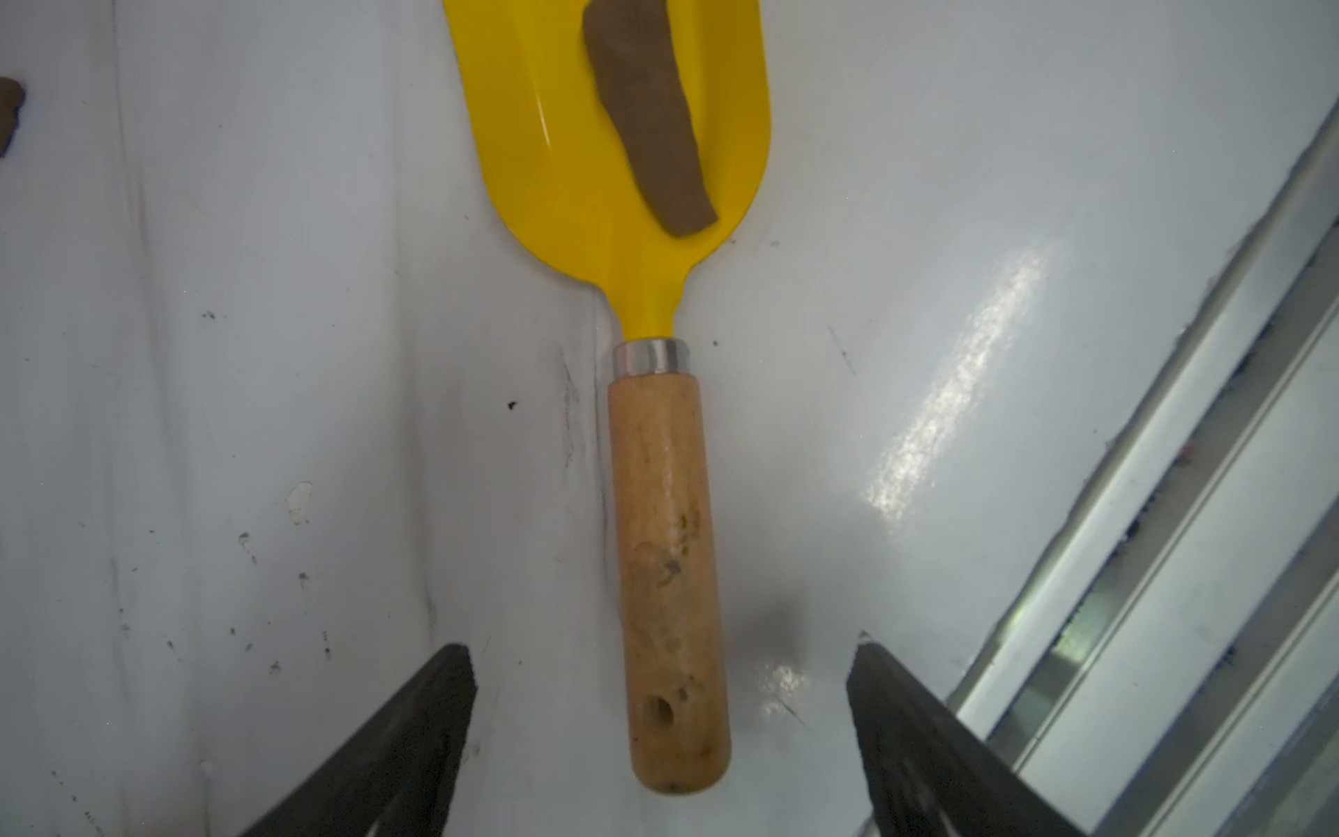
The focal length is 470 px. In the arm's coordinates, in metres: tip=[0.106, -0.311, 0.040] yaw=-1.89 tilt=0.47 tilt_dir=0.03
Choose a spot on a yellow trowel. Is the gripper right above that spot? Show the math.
Yellow trowel: at (670, 552)
Where the gripper would land: (663, 674)
Gap right in the image ≈ 0.001 m
Gap up in the image ≈ 0.022 m
Image right, in the arm's axes = (cos(yaw), sin(yaw)) = (cos(-1.89), sin(-1.89)) = (-0.314, -0.949)
Image up, in the arm's axes = (-sin(yaw), cos(yaw)) = (0.949, -0.314)
Move = gap right × image right + gap up × image up = 0.001 × (-0.314, -0.949) + 0.022 × (0.949, -0.314) = (0.021, -0.008) m
Target = tip + move = (0.106, -0.311) + (0.021, -0.008) = (0.127, -0.319) m
Distance to move = √(0.021² + (-0.008)²) = 0.022 m
Lined up (within 0.02 m)? 0.022 ≥ 0.02, so no
